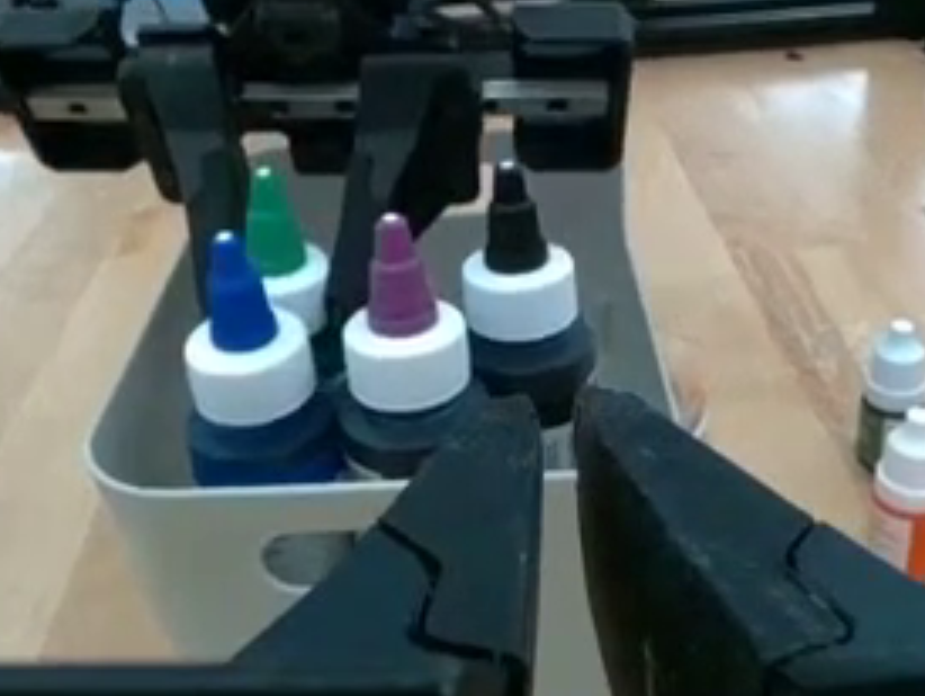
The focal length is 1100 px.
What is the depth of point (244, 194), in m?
0.292
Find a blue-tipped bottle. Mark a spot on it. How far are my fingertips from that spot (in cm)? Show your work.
Where the fingertips would meet: at (545, 418), depth ≈ 11.0 cm
Blue-tipped bottle: at (268, 417), depth ≈ 24.7 cm
Forward = object depth − fingertip depth = 24.7 − 11.0 = 13.7 cm
Right of the fingertips ≈ -5.0 cm
Down from the fingertips ≈ 2.4 cm
Total distance = √(forward² + right² + down²) = √(13.7² + (-5.0)² + 2.4²) = 14.8 cm
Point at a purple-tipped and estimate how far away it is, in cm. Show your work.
Pixel: (403, 299)
Edges: (403, 217), (403, 336)
Apparent size = 336 − 217 = 119 px
Actual size ≈ 2.6 cm
Depth = focal length × actual size ÷ apparent size = 1100 × 2.6 ÷ 119 = 24.0 cm
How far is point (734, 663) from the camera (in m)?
0.065
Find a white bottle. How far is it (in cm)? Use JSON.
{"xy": [913, 481], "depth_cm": 28.8}
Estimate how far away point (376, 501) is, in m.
0.224
